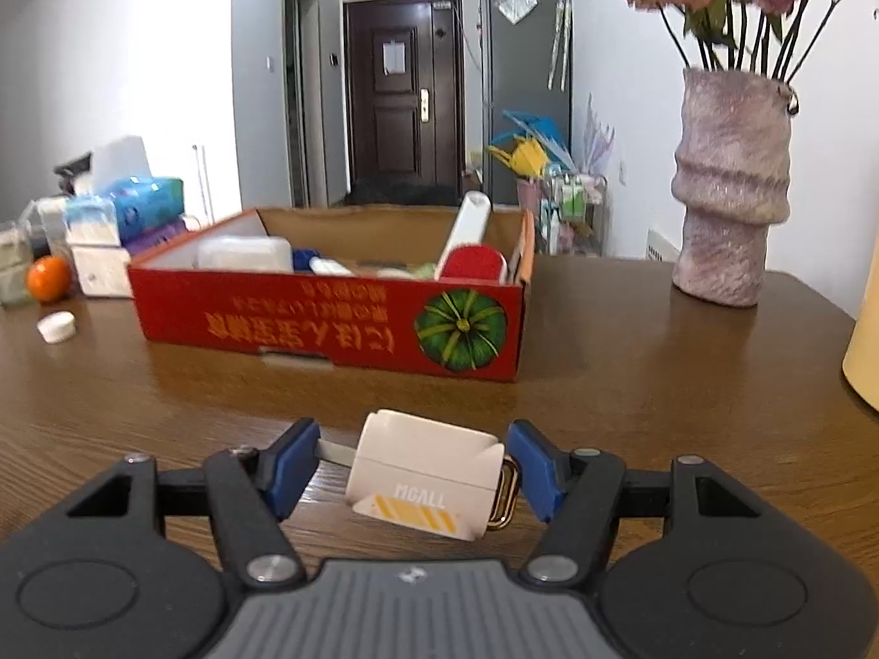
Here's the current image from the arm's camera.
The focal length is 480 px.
Can you tell me whether the small white box at pixel (426, 472) or the red cardboard box at pixel (317, 318) is closer to the camera?
Answer: the small white box
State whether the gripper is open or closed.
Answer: Closed around an object
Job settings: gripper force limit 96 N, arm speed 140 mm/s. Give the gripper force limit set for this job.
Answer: 96 N
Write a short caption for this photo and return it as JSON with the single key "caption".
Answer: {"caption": "A gripper holds a small cream-coloured case above a wooden table, with an open box and a vase of flowers behind it."}
I'd like the distance from the camera to the white container at pixel (244, 254).
Answer: about 16.1 inches
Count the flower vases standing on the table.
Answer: One
